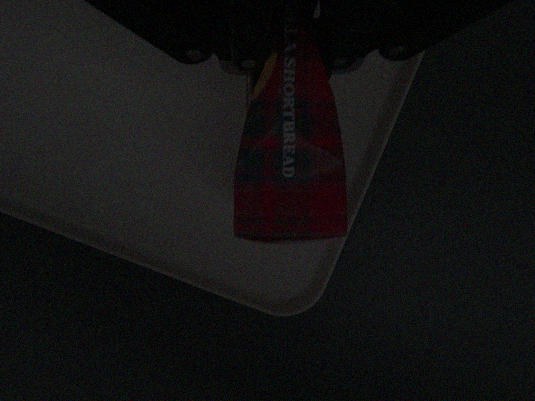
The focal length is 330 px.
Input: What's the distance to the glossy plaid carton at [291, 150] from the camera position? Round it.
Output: Around 5 in.
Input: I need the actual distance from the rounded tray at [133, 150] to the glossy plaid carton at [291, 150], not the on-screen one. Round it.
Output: About 7 in, straight-line.
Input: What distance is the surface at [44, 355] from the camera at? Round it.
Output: Looks like 11 in.
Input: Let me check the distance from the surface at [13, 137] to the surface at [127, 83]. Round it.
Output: 4 in
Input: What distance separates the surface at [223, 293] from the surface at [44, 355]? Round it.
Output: Estimated: 6 in.
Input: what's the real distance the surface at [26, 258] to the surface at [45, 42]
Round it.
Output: Somewhere around 7 in.
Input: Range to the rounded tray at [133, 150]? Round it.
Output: Roughly 10 in from the viewpoint.
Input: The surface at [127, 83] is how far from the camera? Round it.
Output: 10 in or so.
